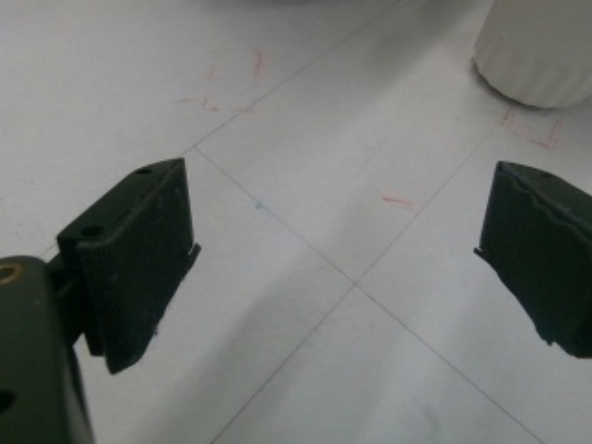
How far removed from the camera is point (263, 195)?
0.551ft

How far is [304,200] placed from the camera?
167 millimetres

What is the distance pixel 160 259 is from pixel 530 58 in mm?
177

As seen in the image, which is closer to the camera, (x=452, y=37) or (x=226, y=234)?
(x=226, y=234)

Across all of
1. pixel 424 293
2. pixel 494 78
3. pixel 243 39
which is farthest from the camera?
pixel 243 39

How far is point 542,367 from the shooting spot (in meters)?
0.14

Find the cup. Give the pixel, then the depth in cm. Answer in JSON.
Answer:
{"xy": [557, 47], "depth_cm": 16.3}

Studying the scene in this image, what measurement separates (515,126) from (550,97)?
19mm

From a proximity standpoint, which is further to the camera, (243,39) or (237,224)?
(243,39)

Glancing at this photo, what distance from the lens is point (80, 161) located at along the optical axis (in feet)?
0.57

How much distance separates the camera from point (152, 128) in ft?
0.60

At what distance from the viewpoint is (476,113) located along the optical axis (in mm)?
194

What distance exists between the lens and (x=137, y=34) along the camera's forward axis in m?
0.21

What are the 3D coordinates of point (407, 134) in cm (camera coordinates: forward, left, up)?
(18.7, -5.3, 4.1)

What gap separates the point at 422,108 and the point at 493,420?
0.14 meters

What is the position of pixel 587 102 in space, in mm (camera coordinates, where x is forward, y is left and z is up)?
(199, -149, 61)

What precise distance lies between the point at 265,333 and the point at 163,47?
0.521 feet

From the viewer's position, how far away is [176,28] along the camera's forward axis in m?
0.22
